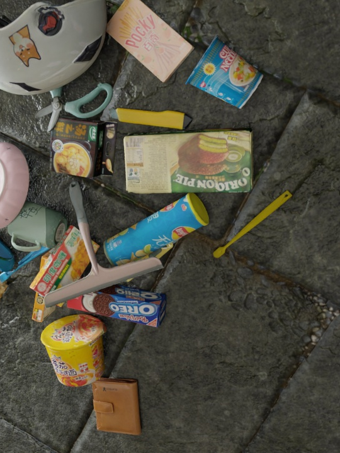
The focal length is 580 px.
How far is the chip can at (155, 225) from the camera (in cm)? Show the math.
Edges: (109, 262), (205, 207)
Actual size across the line of sight ~ 22.1 cm
Apparent size = sqrt((205 - 109)**2 + (262 - 207)**2) = 111 px
Depth = focal length * actual size / apparent size = 580 * 22.1 / 111 = 115.5 cm
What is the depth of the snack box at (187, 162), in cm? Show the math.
Edges: (124, 162), (252, 161)
Actual size across the line of sight ~ 24.4 cm
Apparent size = sqrt((252 - 124)**2 + (162 - 161)**2) = 128 px
Depth = focal length * actual size / apparent size = 580 * 24.4 / 128 = 110.6 cm
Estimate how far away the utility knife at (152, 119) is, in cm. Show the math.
Edges: (105, 111), (190, 121)
Actual size across the line of sight ~ 16.8 cm
Apparent size = sqrt((190 - 105)**2 + (121 - 111)**2) = 86 px
Depth = focal length * actual size / apparent size = 580 * 16.8 / 86 = 113.3 cm
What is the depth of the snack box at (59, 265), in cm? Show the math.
Edges: (81, 233), (38, 295)
Actual size across the line of sight ~ 15.7 cm
Apparent size = sqrt((81 - 38)**2 + (295 - 233)**2) = 75 px
Depth = focal length * actual size / apparent size = 580 * 15.7 / 75 = 121.4 cm
